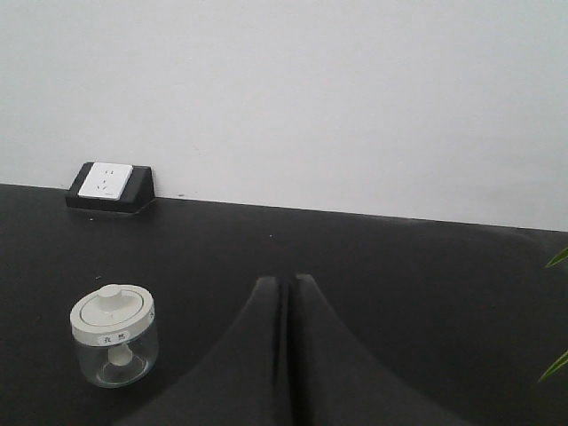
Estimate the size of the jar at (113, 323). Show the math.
Real size ≈ 10.6 cm
Edges: (108, 284), (122, 386)
Size in pixels = √((122 - 108)² + (386 - 284)²) = 103 px
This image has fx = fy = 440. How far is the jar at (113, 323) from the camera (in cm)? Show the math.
Distance from the camera = focal length · real size / size in pixels = 440 · 10.6 / 103 = 45.3 cm
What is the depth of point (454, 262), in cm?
70.5
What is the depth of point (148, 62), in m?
0.82
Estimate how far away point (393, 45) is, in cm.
73.6
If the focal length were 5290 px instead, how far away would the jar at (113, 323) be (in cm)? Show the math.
Distance from the camera = focal length · real size / size in pixels = 5290 · 10.6 / 103 = 544.4 cm
